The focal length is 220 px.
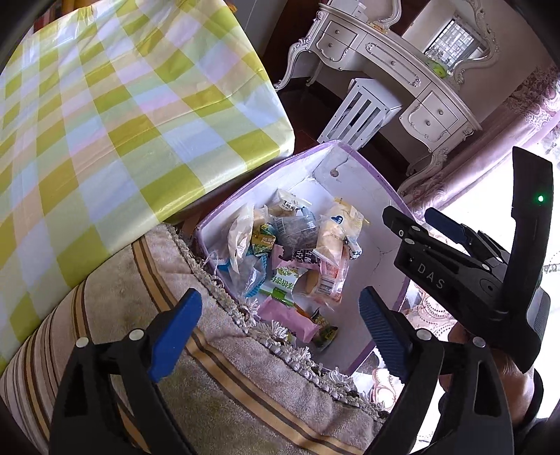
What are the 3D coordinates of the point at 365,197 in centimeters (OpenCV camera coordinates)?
(16.8, -7.1, 40.3)

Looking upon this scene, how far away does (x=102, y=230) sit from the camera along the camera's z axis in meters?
0.147

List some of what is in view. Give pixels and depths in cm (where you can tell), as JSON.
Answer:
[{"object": "pink packet", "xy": [287, 319], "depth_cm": 30.0}, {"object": "green checked cloth", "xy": [105, 122]}]

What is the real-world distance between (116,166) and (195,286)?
0.158 meters

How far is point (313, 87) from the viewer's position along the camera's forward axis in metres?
1.575

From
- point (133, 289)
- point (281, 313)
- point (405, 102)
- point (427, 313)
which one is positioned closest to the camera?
point (133, 289)

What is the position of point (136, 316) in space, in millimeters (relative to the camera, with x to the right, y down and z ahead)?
(-89, 52, 103)

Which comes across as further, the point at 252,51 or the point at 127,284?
the point at 252,51

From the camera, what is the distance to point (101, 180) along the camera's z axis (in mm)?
161

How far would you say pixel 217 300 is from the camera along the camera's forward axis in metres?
0.152

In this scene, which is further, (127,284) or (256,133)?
(256,133)

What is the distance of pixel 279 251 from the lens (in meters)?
0.316

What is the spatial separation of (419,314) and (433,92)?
3.609 ft

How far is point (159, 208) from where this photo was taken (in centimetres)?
17.8

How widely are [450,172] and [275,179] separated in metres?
1.099

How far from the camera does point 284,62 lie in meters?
1.225

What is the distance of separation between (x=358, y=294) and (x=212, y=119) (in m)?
0.379

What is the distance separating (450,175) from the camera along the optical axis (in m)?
0.853
